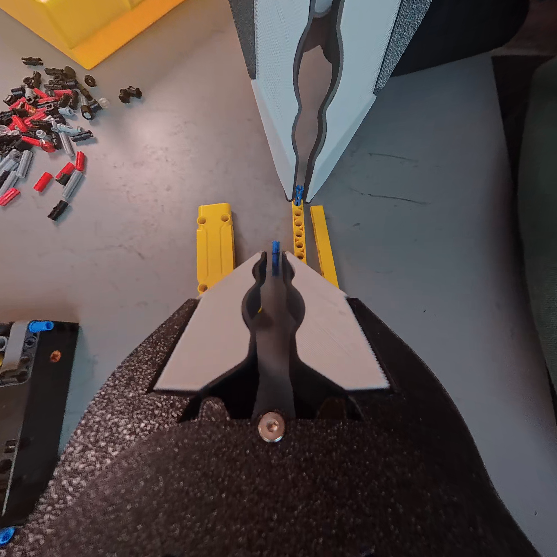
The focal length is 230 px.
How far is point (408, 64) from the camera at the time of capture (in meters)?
0.199

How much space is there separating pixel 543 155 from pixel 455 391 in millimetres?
156

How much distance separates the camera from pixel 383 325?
84 mm

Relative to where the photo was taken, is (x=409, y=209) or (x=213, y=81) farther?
(x=213, y=81)

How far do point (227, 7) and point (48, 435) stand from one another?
37.7 cm

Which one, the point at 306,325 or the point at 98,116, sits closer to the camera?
the point at 306,325

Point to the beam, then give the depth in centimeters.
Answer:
(298, 232), 16.1 centimeters

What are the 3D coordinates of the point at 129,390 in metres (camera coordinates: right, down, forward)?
(-0.040, 0.030, 0.063)

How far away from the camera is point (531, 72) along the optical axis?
0.208m

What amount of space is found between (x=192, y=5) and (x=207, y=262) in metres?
0.276

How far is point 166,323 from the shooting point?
8.4cm

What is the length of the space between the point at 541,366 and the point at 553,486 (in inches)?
2.43

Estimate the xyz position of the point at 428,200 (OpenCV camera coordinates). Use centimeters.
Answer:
(11.1, -5.8, 17.2)

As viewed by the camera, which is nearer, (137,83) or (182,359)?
(182,359)

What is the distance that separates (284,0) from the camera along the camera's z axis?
0.330 ft

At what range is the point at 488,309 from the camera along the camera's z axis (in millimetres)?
150

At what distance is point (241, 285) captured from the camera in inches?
4.09

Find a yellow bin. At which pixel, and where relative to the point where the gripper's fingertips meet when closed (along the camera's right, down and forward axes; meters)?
(90, 30), offset (-0.147, -0.180, 0.030)

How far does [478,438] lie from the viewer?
132mm
